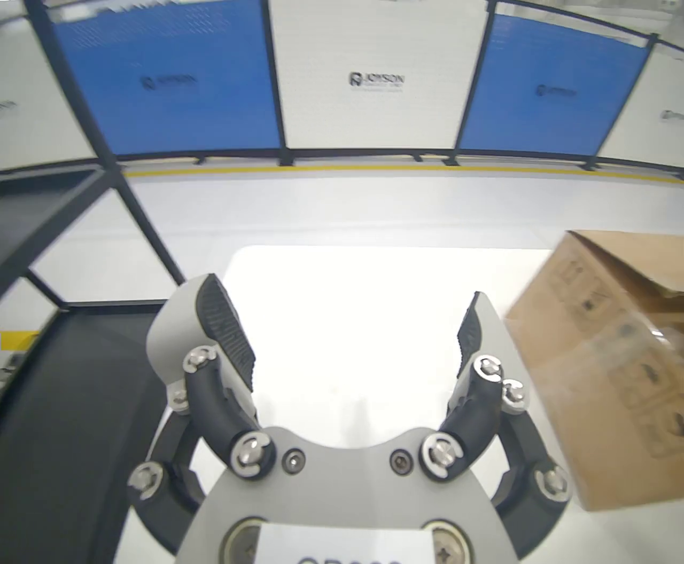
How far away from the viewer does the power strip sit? Power strip not visible
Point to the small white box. No small white box in view
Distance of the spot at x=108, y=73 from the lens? 5.3 ft
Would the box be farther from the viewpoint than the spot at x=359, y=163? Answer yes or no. No
